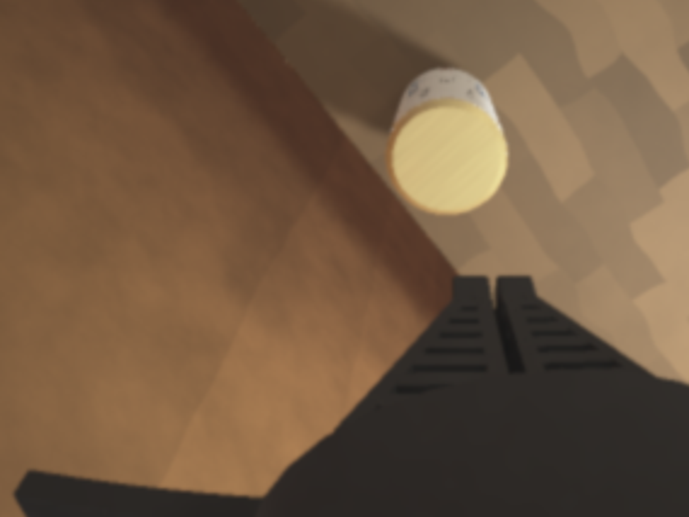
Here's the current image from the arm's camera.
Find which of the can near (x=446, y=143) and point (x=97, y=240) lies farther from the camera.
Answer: point (x=97, y=240)
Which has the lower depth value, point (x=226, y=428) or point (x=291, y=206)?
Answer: point (x=226, y=428)
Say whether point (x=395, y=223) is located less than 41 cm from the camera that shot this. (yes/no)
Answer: no
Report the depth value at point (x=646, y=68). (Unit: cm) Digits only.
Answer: 39.7
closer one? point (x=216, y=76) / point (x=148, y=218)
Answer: point (x=148, y=218)
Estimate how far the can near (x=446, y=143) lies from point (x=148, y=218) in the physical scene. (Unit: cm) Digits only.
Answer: 24.6
